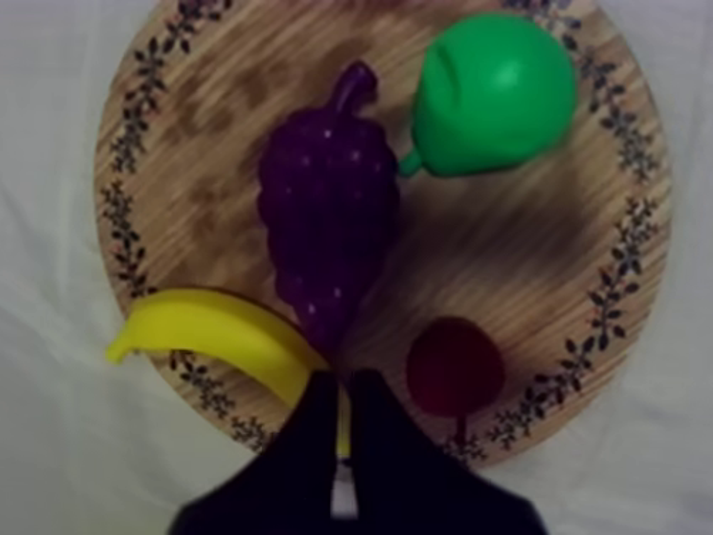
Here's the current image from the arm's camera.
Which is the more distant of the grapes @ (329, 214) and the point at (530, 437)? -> The point at (530, 437) is the more distant one.
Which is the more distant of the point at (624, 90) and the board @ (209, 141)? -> The board @ (209, 141) is the more distant one.
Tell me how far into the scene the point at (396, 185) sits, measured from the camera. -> That's 257 mm.
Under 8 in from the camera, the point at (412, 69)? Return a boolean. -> False
